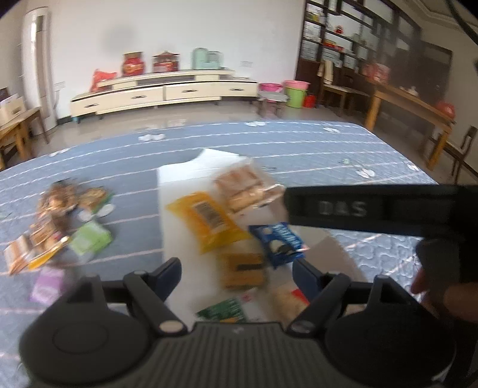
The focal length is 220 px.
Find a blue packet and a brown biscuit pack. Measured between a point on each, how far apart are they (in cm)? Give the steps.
Blue packet: pixel (279, 243), depth: about 25.7 cm
Brown biscuit pack: pixel (242, 270), depth: about 23.6 cm
Difference in the image plane: about 5.1 cm
Depth difference = 25.7 - 23.6 = 2.1 cm
Distance = sqrt(difference in the image plane^2 + depth difference^2) = sqrt(5.1^2 + 2.1^2) = 5.5 cm
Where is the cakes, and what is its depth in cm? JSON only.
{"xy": [240, 187], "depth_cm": 31.0}
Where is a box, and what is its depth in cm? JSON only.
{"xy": [179, 178], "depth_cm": 38.1}
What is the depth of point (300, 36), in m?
2.411
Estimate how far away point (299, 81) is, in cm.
281.9
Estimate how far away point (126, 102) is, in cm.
209.4
